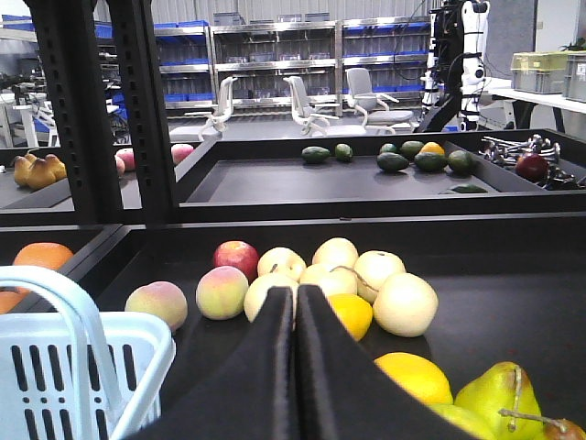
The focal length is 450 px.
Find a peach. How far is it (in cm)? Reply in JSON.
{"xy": [159, 298], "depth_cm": 59.9}
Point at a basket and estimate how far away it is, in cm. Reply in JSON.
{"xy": [84, 370], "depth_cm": 26.2}
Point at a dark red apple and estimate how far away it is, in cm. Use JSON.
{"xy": [532, 167], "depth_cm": 116.7}
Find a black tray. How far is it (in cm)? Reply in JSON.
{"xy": [505, 274], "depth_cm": 74.3}
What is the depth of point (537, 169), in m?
1.16
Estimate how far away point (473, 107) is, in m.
2.27
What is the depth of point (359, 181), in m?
1.27
